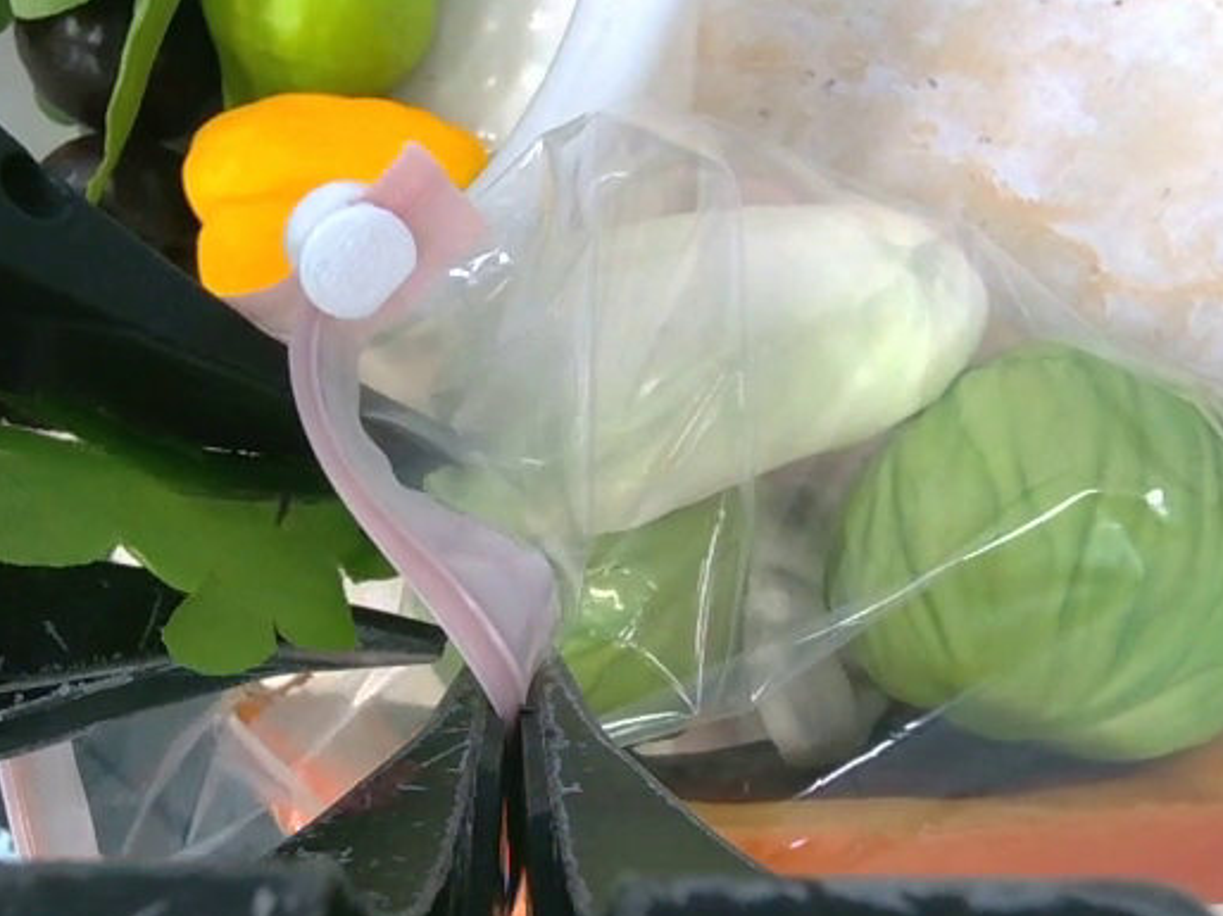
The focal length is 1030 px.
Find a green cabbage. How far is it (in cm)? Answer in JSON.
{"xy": [1081, 557], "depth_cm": 19.5}
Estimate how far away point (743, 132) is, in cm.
29.1
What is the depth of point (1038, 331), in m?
0.28
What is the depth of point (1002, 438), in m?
0.20
